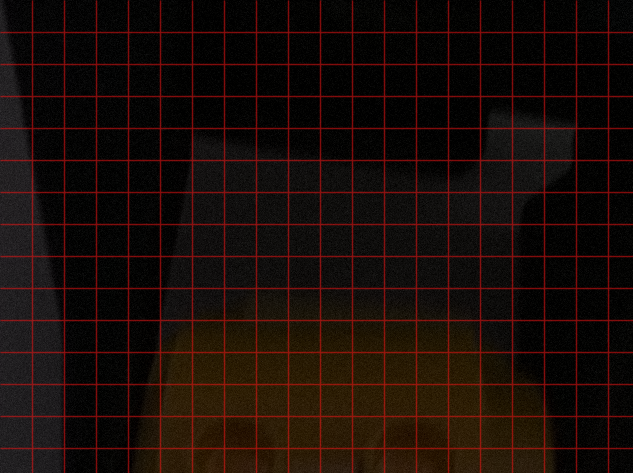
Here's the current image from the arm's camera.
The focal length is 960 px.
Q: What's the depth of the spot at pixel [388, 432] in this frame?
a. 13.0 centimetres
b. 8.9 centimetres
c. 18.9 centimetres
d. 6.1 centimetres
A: b.
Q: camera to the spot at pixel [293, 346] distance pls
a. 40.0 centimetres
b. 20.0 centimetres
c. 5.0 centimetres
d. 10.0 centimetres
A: d.
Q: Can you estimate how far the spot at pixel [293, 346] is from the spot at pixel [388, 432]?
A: 1.6 centimetres
